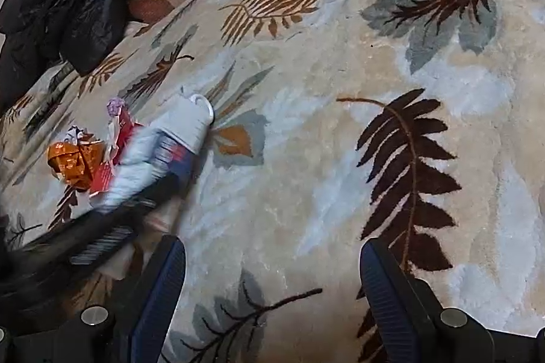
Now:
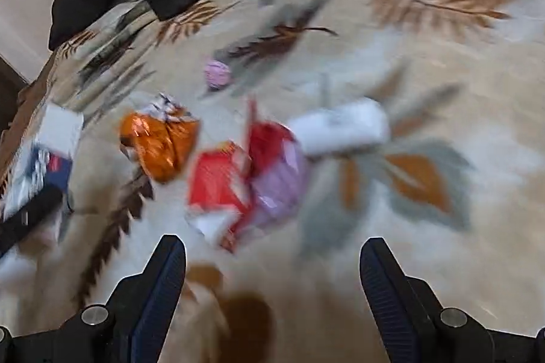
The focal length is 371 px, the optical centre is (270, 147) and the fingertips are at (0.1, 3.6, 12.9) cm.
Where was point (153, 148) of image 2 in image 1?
[70, 164]
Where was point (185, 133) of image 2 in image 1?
[92, 150]
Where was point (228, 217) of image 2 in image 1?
[115, 197]
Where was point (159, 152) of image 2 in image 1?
[74, 166]
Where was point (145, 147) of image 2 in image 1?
[64, 164]
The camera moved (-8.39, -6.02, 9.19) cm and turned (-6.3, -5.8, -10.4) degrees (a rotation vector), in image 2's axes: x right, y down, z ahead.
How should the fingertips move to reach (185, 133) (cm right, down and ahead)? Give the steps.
In image 1: (92, 150)
Lens distortion: noticeable, but triangulation still works here
With the camera's turn undone = (92, 150) rotated by (6.3, 5.8, 10.4) degrees = (140, 82)
Disparity in y = 82 - 133 = -51 px
Pixels from centre = 82 - 147 = -65 px
Depth = (focal length * move down - pixels from centre * move ahead) / disparity = (371 * (-6.02) - (-65) * 9.19) / (-51) = (-2233.42 - (-597.35)) / (-51) = -1636.07 / (-51) = 32.1 cm
Right of the camera = (x - centre x) * depth / focal length = (185 - 270) * 32.1 / 371 = -7.4 cm
Down from the camera = (y - centre y) * depth / focal length = (133 - 147) * 32.1 / 371 = -1.2 cm
Offset = (right, down, depth) - fingertips = (-7.4, -1.2, 32.1) - (0.1, 3.6, 12.9) = (-7.5, -4.8, 19.2) cm
Between the fingers? no
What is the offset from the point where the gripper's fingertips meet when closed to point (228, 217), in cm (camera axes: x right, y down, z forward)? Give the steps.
In image 1: (115, 197)
Lens distortion: noticeable, but triangulation still works here
With the camera's turn undone = (115, 197) rotated by (6.3, 5.8, 10.4) degrees = (155, 131)
Disparity in y = 131 - 217 = -86 px
Pixels from centre = 131 - 147 = -16 px
Depth = (focal length * move down - pixels from centre * move ahead) / disparity = (371 * (-6.02) - (-16) * 9.19) / (-86) = (-2233.42 - (-147.04)) / (-86) = -2086.38 / (-86) = 24.3 cm
Right of the camera = (x - centre x) * depth / focal length = (228 - 270) * 24.3 / 371 = -2.8 cm
Down from the camera = (y - centre y) * depth / focal length = (217 - 147) * 24.3 / 371 = 4.6 cm
Offset = (right, down, depth) - fingertips = (-2.8, 4.6, 24.3) - (0.1, 3.6, 12.9) = (-2.9, 1.0, 11.4) cm
Between the fingers? no
